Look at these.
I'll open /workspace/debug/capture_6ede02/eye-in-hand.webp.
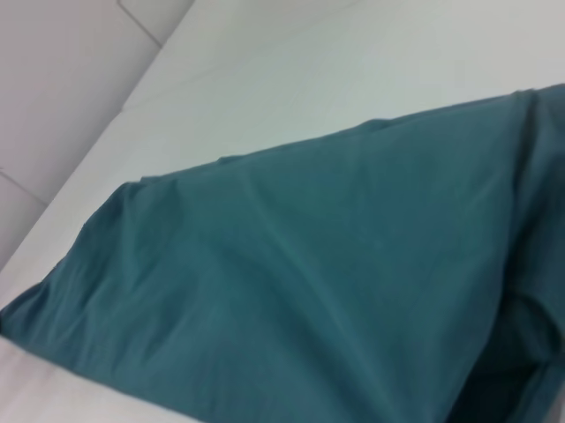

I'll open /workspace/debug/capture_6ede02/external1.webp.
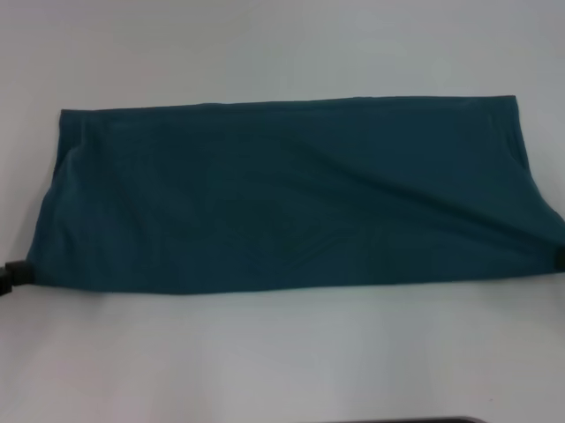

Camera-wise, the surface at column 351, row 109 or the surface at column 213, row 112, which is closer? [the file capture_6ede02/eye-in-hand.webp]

the surface at column 351, row 109

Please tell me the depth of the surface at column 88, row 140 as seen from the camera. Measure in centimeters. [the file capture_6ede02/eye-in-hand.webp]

102.9 centimeters

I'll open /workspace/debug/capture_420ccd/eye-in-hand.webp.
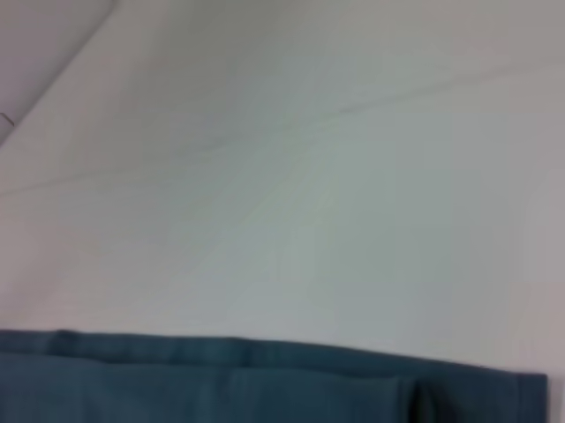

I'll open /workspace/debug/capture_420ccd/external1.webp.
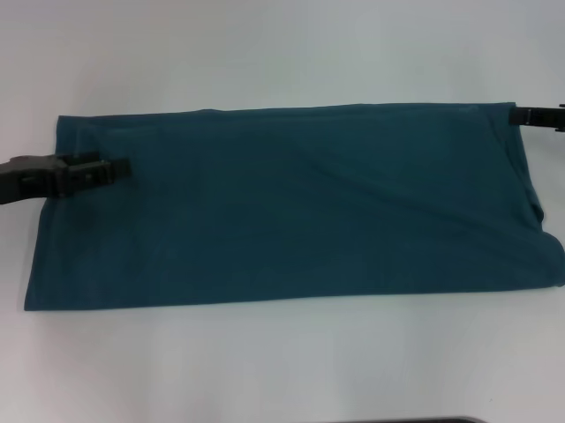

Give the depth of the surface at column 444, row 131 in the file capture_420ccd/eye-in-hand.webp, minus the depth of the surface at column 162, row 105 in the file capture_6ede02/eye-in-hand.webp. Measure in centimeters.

-45.8 centimeters

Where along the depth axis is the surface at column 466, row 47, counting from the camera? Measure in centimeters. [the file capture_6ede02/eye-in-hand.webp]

39.8 centimeters

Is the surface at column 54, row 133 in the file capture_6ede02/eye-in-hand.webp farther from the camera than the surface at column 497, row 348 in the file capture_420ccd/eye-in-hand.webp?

yes

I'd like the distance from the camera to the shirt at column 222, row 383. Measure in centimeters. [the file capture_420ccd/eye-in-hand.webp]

32.4 centimeters

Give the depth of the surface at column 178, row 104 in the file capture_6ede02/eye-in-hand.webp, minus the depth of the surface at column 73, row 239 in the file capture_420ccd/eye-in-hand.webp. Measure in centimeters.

22.0 centimeters

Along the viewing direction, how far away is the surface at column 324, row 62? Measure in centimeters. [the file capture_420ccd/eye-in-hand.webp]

53.9 centimeters

